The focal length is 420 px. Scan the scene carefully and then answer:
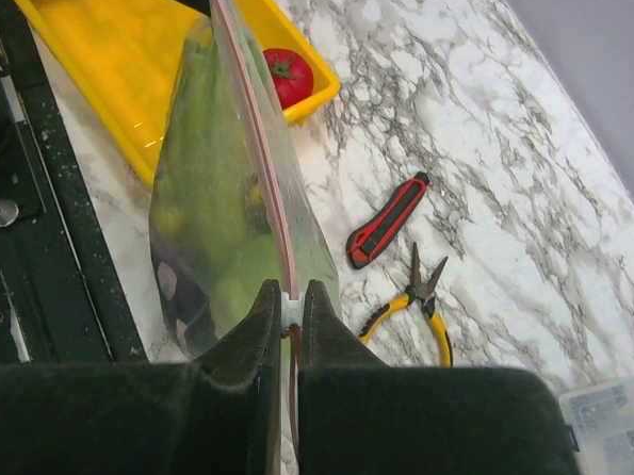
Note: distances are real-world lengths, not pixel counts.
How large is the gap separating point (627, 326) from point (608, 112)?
1.059 feet

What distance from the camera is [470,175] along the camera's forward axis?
1.865 ft

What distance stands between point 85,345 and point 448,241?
16.51 inches

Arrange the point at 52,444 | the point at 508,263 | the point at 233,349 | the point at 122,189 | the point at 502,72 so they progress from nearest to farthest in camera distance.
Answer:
1. the point at 52,444
2. the point at 233,349
3. the point at 122,189
4. the point at 508,263
5. the point at 502,72

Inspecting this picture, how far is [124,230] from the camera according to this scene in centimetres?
43.4

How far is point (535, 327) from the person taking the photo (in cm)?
52.1

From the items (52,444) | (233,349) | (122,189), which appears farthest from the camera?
(122,189)

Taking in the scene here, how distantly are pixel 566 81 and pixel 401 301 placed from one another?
1.625 ft

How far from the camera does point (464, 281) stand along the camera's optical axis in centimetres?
51.5

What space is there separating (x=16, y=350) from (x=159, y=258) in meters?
0.20

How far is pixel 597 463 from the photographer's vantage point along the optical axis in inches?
17.67

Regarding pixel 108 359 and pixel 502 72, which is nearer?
pixel 108 359

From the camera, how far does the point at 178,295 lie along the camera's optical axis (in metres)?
0.28

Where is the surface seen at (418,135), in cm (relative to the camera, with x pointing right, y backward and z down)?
(13.7, -56.7, -13.8)

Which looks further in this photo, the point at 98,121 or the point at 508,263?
the point at 508,263

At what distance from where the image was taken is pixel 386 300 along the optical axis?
482mm

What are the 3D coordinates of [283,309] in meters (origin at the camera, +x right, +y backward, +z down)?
(-0.009, -0.117, 0.020)

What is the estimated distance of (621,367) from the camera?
53.6 cm

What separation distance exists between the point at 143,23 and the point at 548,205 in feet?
1.94

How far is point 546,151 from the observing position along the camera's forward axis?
61.9 centimetres

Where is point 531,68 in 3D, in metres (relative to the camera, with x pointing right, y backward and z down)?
(0.345, -0.667, -0.272)

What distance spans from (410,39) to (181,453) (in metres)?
0.68
